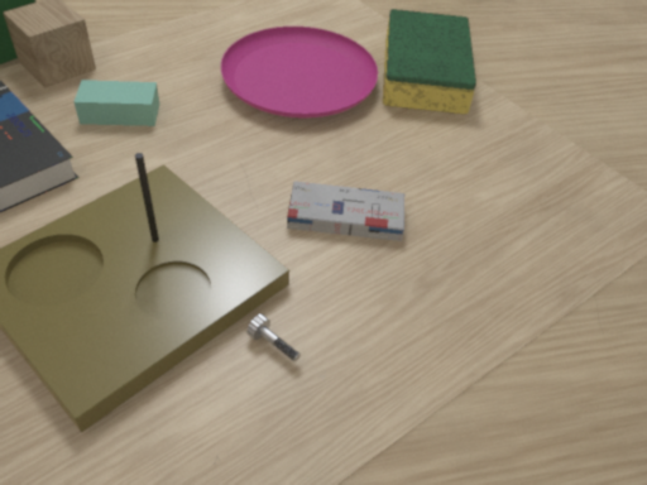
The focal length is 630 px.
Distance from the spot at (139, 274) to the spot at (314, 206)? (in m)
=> 0.121
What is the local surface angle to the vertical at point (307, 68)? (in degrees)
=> 90
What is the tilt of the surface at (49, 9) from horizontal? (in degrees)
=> 0
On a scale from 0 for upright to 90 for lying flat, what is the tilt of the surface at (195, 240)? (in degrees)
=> 90
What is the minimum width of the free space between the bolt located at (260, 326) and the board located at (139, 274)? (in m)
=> 0.012
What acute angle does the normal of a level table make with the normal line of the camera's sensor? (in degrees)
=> 43
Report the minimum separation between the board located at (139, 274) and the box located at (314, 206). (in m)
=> 0.031
